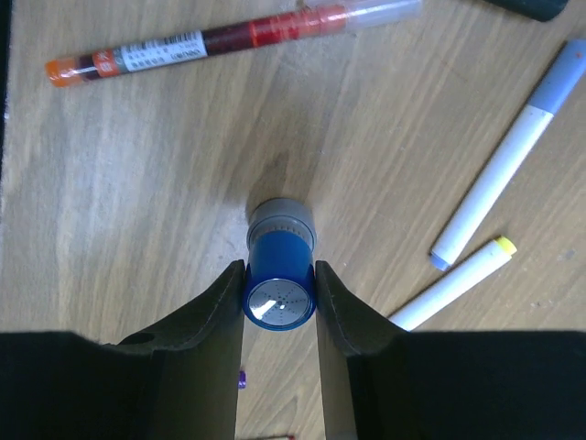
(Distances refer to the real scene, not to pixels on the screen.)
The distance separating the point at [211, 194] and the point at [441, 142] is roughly 114 mm.
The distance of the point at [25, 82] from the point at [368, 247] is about 171 mm.
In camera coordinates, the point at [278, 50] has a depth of 145 mm.
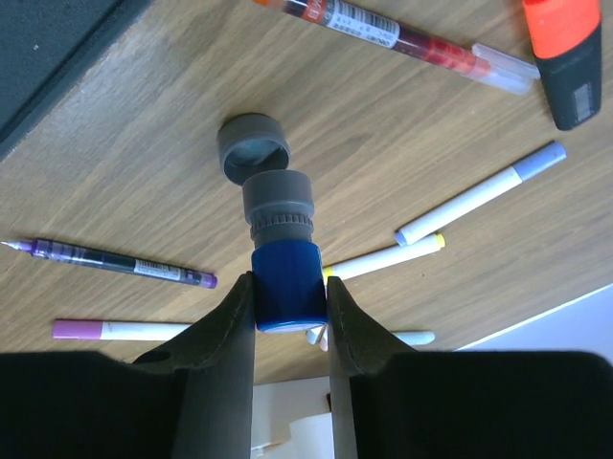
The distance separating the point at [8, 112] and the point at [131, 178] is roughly 53 mm.
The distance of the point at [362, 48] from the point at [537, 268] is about 395 mm.
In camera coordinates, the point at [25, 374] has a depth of 33 mm.
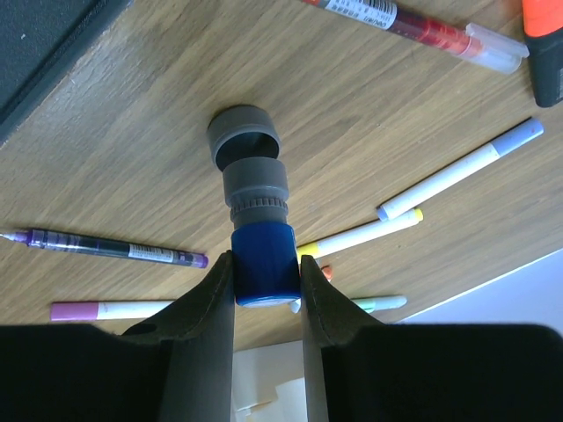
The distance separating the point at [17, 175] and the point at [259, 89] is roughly 114 mm.
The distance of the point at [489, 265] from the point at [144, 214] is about 540 mm.
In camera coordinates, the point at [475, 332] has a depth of 33 mm.
